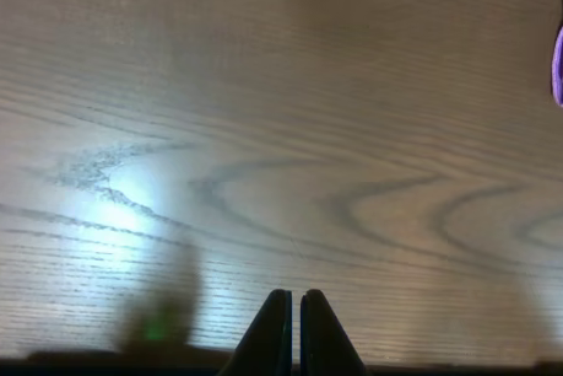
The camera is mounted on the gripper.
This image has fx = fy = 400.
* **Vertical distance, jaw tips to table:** 9.2 inches.
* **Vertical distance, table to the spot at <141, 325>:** 0.0 inches.
